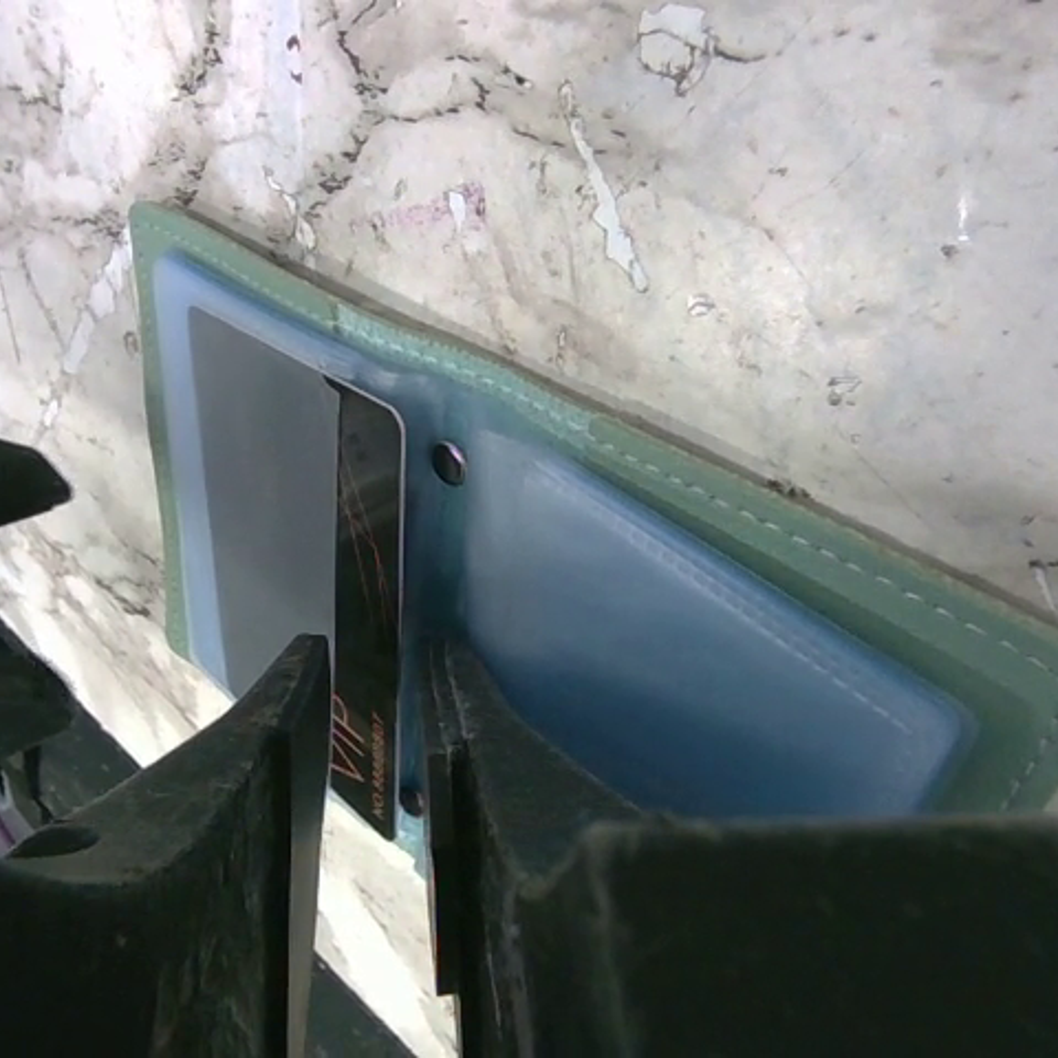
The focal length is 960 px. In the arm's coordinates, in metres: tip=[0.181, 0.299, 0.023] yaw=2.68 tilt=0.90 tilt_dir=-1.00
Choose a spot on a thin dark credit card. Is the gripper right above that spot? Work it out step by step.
Thin dark credit card: pixel (364, 644)
Spot straight below the gripper: (382, 650)
Gap right in the image ≈ -0.005 m
Gap up in the image ≈ -0.001 m
Image right, in the arm's axes = (cos(yaw), sin(yaw)) = (cos(2.68), sin(2.68)) = (-0.895, 0.445)
Image up, in the arm's axes = (-sin(yaw), cos(yaw)) = (-0.445, -0.895)
Move = gap right × image right + gap up × image up = -0.005 × (-0.895, 0.445) + (-0.001) × (-0.445, -0.895) = (0.005, -0.001) m
New position = tip + move = (0.181, 0.299) + (0.005, -0.001) = (0.186, 0.298) m
Length of the move = √(0.005² + (-0.001)²) = 0.005 m
Lined up (within 0.02 m)? 0.005 < 0.02, so yes
